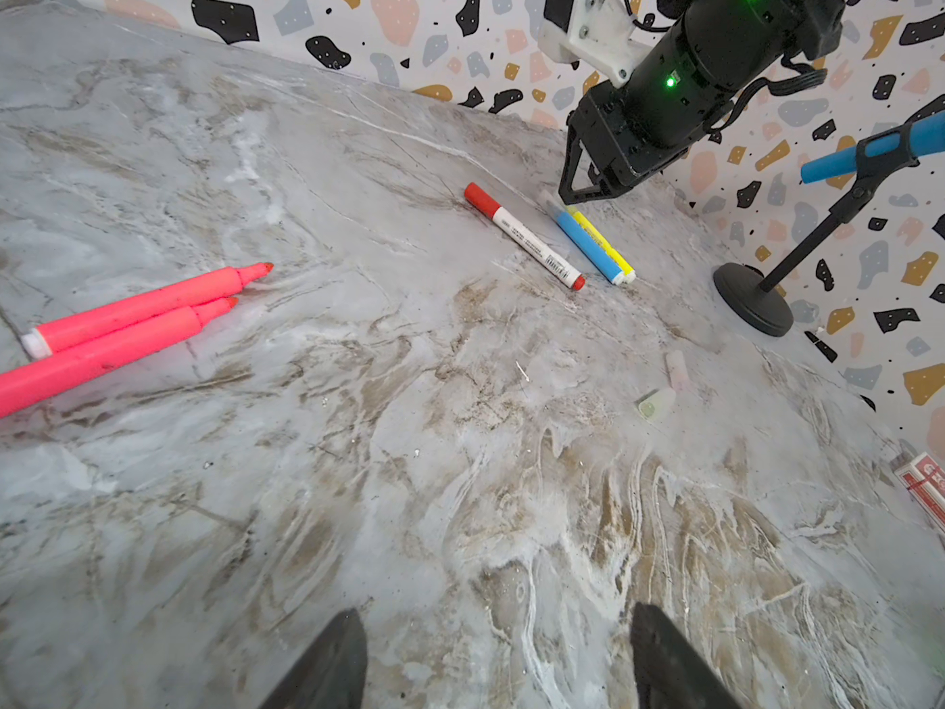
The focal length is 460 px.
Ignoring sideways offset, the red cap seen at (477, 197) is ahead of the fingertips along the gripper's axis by 403 mm.
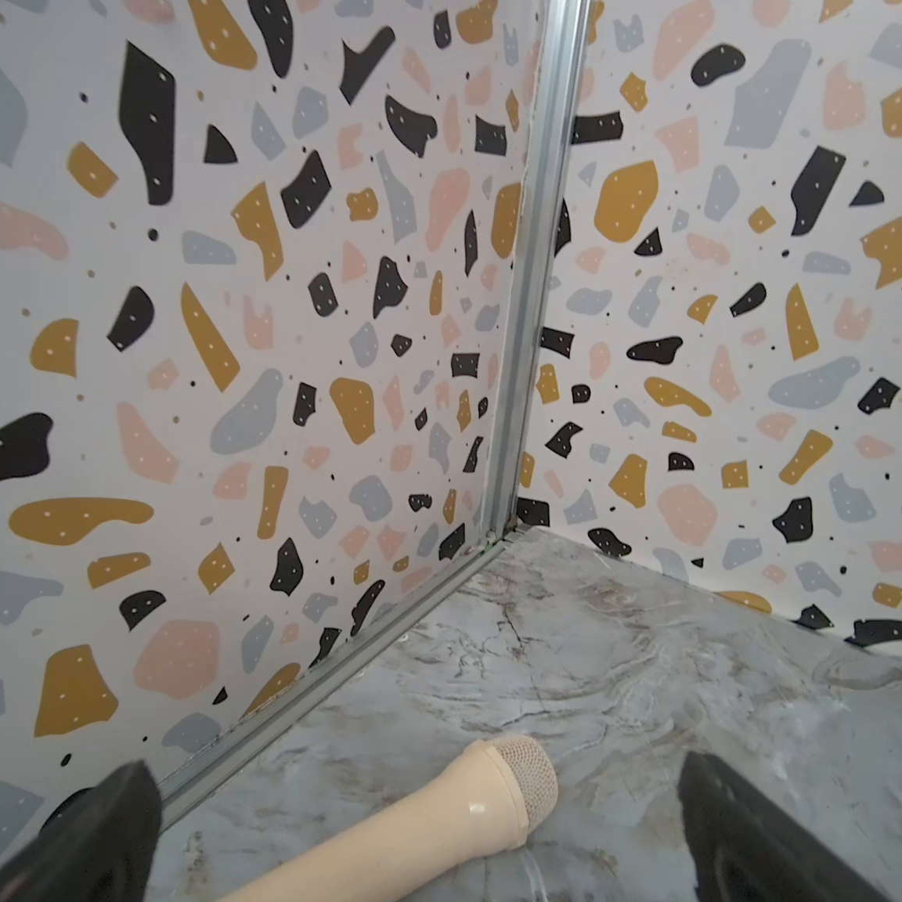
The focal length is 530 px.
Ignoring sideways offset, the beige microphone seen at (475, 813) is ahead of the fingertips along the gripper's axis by 96 mm.
